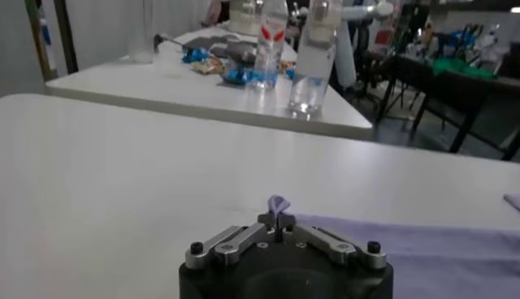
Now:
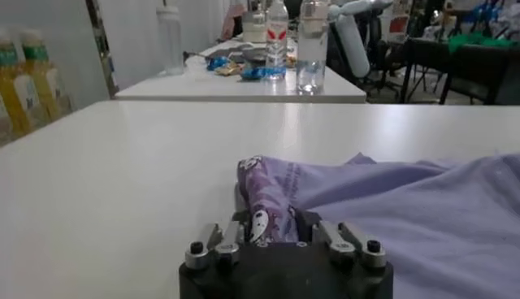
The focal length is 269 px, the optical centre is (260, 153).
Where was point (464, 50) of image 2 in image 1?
[447, 76]
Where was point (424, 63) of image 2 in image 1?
[405, 80]
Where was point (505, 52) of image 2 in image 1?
[488, 84]
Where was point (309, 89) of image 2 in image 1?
[304, 110]
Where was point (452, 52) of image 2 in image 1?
[435, 75]
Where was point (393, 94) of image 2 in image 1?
[372, 106]
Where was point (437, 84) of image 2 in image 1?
[414, 102]
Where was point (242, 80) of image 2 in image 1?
[223, 83]
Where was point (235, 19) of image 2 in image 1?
[222, 3]
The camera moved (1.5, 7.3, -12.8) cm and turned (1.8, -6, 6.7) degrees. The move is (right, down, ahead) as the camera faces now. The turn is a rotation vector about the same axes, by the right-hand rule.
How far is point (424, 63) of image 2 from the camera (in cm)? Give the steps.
Same point in image 1: (405, 80)
Lens distortion: small
With the camera's turn undone = (405, 80) rotated by (-1.8, 6, -6.7) degrees = (432, 66)
Disparity in x = 432 - 424 = 8 px, too small to triangulate
Depth by eye: about 253.1 cm
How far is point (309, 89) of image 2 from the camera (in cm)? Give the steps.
Same point in image 1: (304, 110)
Lens distortion: small
With the camera's turn undone = (304, 110) rotated by (-1.8, 6, -6.7) degrees = (328, 111)
Disparity in y = 111 - 89 = 22 px
Pixels from centre = 111 - 153 = -42 px
Depth = (focal length * move down - pixels from centre * move ahead) / disparity = (269 * 7.3 - (-42) * (-12.8)) / 22 = (1963.7 - 537.6) / 22 = 1426.1 / 22 = 64.8 cm
